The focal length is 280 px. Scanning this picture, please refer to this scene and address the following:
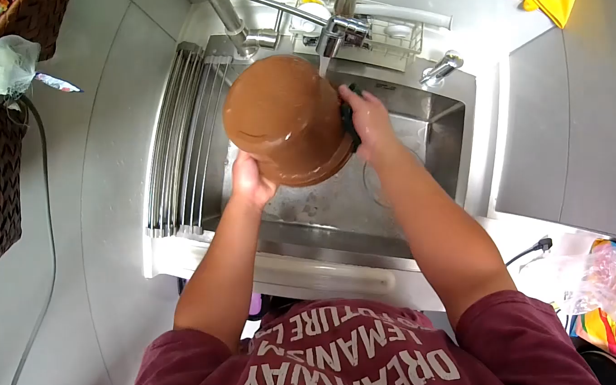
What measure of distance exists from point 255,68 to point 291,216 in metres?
0.468

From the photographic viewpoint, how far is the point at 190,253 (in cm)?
51.1

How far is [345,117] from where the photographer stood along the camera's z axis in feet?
1.209

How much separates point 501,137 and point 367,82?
38.9 centimetres

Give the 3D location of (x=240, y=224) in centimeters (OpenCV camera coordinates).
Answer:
(-9.8, 4.5, 39.0)

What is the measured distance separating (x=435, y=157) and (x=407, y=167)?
0.382 m

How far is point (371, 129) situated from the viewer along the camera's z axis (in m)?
0.365

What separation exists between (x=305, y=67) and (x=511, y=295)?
34.3 centimetres

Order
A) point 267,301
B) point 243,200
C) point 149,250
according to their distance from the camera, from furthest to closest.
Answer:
point 267,301 > point 149,250 > point 243,200

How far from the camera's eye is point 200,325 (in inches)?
11.83

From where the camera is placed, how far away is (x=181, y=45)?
43.7 cm

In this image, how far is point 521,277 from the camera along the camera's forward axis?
491 mm

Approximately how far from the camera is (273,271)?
531 millimetres

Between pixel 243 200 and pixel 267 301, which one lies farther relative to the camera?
pixel 267 301

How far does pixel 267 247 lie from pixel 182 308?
33.8cm

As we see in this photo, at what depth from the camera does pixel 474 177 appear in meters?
0.496

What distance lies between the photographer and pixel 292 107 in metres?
0.309

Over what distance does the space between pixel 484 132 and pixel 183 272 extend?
0.684 metres

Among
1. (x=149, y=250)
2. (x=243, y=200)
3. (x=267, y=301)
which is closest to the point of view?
(x=243, y=200)

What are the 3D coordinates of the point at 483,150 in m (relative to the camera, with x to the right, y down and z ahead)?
(0.360, -0.097, 0.491)

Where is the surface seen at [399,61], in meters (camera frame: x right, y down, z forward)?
(0.170, -0.261, 0.483)
